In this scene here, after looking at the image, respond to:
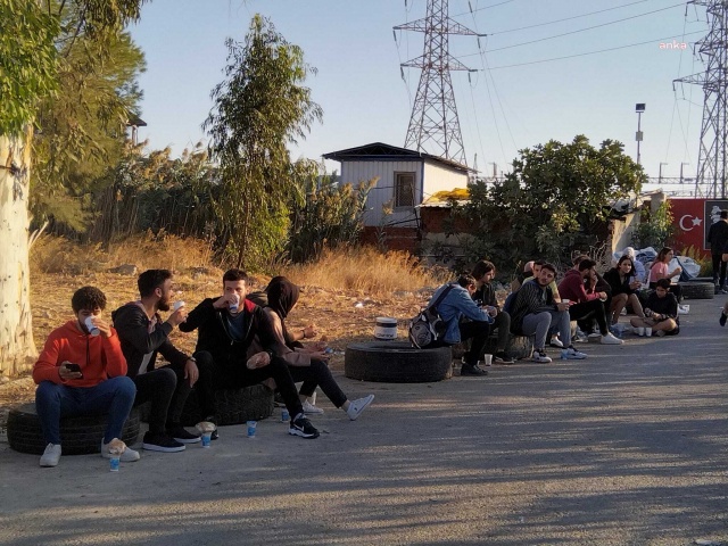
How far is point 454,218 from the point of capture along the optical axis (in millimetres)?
27594

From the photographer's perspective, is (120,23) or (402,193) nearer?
(120,23)

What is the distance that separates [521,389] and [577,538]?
514cm

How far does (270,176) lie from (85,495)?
15901mm

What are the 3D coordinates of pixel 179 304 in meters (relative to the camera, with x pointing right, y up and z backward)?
(-1.53, -0.26, -7.51)

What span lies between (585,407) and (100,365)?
4.81 metres

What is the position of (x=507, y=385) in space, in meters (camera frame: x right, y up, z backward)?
(1.68, -1.31, -10.61)

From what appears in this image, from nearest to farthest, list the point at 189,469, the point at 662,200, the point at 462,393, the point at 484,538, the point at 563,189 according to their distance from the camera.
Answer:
the point at 484,538
the point at 189,469
the point at 462,393
the point at 563,189
the point at 662,200

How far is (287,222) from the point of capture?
22.5m

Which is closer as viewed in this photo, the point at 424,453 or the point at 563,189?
the point at 424,453

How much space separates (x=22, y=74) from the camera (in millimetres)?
7941

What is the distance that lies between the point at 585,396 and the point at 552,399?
1.41ft

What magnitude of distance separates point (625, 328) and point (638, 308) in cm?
45

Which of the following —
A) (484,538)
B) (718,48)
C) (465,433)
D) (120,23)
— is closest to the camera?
(484,538)

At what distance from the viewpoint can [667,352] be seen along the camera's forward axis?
13328 millimetres

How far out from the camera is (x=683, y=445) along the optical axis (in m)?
7.45

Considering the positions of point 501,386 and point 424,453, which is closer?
point 424,453

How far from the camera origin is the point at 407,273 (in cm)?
2239

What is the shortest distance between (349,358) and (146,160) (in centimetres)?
1690

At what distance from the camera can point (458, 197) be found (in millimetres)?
29391

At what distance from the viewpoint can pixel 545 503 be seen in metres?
5.85

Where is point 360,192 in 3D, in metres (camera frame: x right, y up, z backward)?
(-0.12, 2.50, -28.36)

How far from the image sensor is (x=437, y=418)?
867cm
